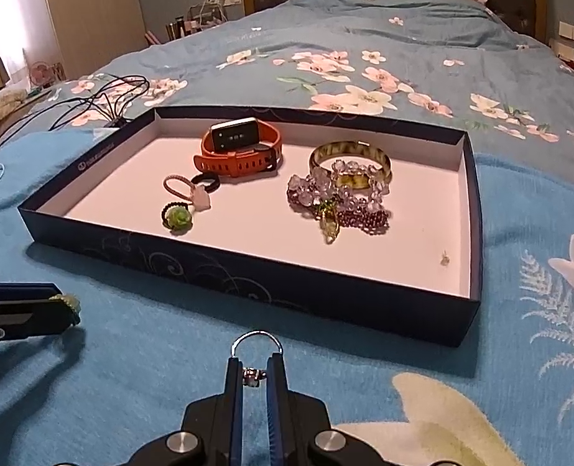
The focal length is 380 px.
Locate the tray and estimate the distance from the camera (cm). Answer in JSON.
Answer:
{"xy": [250, 273], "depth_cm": 17.8}

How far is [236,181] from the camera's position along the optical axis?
28.5 centimetres

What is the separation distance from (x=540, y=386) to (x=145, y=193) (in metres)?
0.29

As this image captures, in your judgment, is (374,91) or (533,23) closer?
(374,91)

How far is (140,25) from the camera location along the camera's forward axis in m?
2.53

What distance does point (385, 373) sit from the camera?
0.15 meters

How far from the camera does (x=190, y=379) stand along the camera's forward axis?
156 millimetres

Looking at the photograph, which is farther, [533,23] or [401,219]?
[533,23]

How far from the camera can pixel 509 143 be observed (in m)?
0.51

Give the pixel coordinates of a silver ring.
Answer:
(257, 338)

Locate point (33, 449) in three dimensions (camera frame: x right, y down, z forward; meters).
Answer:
(-0.113, 0.095, 0.123)

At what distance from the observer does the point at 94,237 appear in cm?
21.0

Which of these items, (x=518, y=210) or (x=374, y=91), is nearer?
(x=518, y=210)

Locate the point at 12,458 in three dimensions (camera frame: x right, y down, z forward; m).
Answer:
(-0.125, 0.100, 0.118)

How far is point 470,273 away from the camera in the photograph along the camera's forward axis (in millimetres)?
175

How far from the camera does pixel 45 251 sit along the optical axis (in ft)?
0.78

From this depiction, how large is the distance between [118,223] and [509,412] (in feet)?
0.86

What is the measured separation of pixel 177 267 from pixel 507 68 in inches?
46.15

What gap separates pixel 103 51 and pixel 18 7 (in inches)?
29.76

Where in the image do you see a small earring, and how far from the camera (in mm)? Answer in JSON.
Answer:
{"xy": [444, 257], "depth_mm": 209}
